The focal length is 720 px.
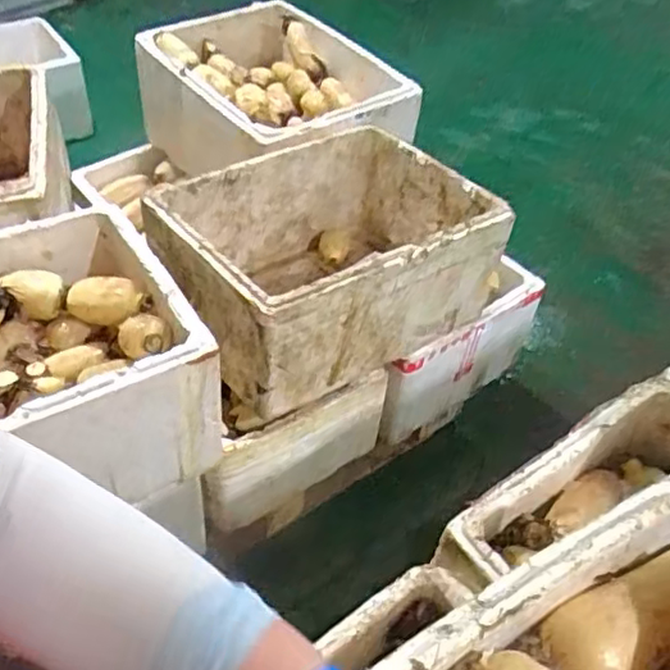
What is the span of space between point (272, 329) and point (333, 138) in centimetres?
63.1

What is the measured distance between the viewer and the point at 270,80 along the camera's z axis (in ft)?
6.439

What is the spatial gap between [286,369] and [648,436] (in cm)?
58.0

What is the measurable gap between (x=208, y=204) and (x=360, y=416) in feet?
1.797

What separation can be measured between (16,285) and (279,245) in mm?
630

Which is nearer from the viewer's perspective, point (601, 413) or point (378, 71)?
point (601, 413)

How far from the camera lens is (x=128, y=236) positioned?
4.207 ft

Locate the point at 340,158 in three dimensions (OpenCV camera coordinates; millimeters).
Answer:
(4, -386, 1684)

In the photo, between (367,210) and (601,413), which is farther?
(367,210)

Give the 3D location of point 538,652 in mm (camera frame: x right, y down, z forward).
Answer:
(163, 255, 567)

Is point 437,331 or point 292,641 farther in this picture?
point 437,331

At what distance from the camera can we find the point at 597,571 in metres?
0.601

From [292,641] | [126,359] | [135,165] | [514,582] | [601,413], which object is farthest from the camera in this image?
[135,165]

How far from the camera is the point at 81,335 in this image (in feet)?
4.036

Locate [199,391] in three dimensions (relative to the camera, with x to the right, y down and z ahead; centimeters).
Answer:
(-21.1, 8.7, 109.4)

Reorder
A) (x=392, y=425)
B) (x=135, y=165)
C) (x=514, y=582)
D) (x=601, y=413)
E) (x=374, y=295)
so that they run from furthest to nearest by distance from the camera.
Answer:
(x=135, y=165), (x=392, y=425), (x=374, y=295), (x=601, y=413), (x=514, y=582)

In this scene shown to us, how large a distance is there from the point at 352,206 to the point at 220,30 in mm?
618

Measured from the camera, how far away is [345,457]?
1597 millimetres

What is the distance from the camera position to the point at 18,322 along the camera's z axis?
1.214 meters

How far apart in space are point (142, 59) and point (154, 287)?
940mm

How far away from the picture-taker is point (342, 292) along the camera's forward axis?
1.251 m

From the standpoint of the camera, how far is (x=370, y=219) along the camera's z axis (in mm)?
1731

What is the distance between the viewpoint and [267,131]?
164.6 cm
